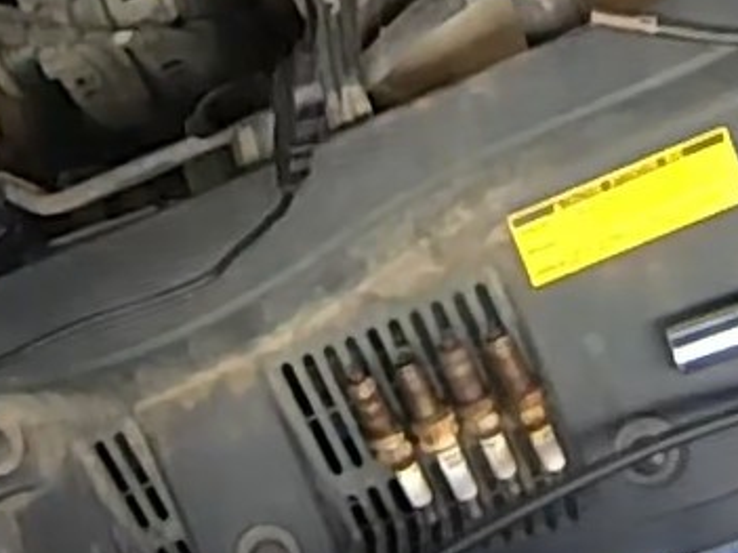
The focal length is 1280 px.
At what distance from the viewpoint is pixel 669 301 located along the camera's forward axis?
52.4cm

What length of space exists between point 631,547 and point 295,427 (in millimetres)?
154

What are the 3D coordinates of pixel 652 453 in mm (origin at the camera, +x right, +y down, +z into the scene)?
(119, 74, 526)

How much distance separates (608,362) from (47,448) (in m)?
0.244

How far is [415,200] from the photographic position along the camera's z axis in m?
0.528

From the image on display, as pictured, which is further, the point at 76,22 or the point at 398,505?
the point at 76,22

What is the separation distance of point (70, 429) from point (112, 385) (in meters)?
0.030

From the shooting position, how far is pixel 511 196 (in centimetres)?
53.1

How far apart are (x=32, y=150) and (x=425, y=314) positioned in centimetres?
54.3

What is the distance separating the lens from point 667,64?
1.658 ft

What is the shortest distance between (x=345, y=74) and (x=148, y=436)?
17.5cm

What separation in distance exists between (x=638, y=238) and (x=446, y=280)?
82mm

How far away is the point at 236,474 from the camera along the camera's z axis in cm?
56.1

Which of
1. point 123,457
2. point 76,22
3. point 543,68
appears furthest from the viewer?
point 76,22

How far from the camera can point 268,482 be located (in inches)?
21.98

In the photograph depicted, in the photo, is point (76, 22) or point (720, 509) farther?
point (76, 22)

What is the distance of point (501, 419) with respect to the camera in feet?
1.770

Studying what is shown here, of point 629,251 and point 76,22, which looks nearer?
point 629,251

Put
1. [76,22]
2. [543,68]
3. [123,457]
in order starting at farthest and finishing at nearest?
[76,22], [123,457], [543,68]

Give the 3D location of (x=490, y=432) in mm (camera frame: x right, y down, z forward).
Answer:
(51, 65, 533)

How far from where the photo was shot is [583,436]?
0.530 m

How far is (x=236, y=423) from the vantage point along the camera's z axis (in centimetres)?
55.9

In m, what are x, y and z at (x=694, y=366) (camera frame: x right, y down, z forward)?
(0.130, 0.036, 0.500)
